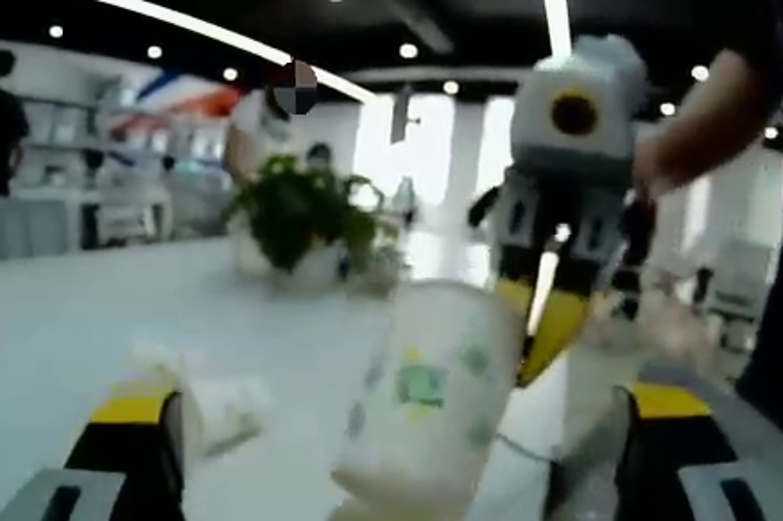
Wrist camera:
Between the potted plant and the paper cup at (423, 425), the bigger one in real life is the potted plant.
Since the paper cup won't move, the potted plant must go to the right in the image to meet it.
depth from camera, the paper cup vs the potted plant: closer
